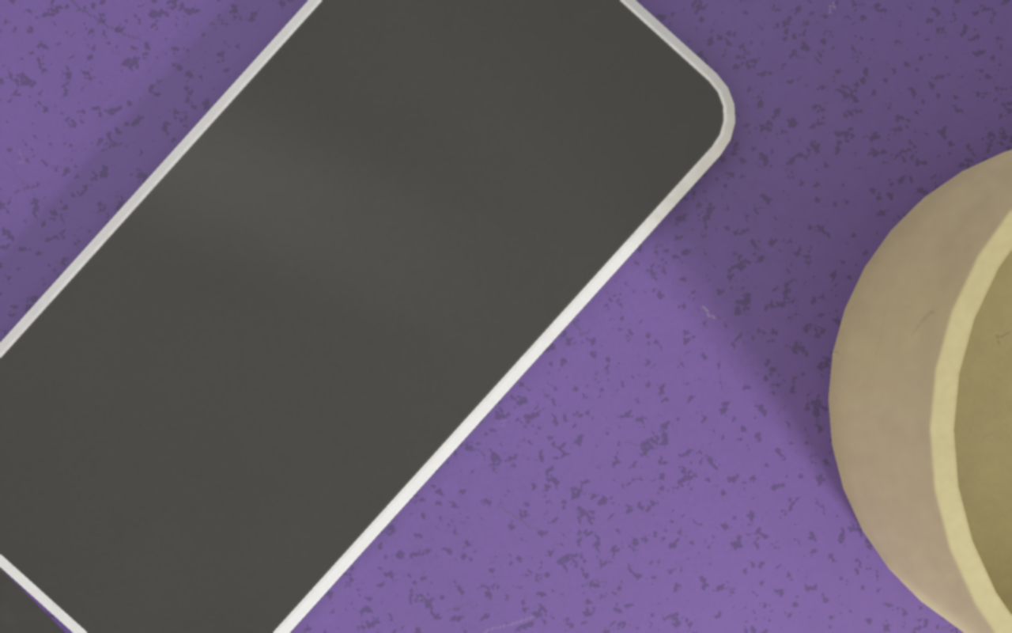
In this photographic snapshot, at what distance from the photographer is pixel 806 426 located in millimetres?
325

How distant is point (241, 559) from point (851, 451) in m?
0.103

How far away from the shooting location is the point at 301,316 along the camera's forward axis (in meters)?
0.317

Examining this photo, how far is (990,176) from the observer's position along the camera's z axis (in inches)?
11.23

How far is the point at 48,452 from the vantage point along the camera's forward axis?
317mm

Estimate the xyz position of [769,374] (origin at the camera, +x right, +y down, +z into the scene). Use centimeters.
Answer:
(4.5, 1.0, 32.5)

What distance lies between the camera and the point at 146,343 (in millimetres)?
317

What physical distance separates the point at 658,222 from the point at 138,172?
3.52 inches

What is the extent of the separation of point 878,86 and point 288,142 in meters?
0.101

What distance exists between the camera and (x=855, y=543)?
1.068 ft

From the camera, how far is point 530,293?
31.7cm

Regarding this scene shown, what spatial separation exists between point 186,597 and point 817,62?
0.461 ft

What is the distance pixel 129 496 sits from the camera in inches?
12.50

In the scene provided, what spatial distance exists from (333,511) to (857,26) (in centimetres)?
12.2

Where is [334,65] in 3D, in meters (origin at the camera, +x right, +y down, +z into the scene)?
(-0.029, -0.042, 0.317)

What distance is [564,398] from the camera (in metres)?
0.325

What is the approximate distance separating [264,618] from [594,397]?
0.220ft

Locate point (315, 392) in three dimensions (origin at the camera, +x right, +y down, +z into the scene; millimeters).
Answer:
(-32, 13, 317)
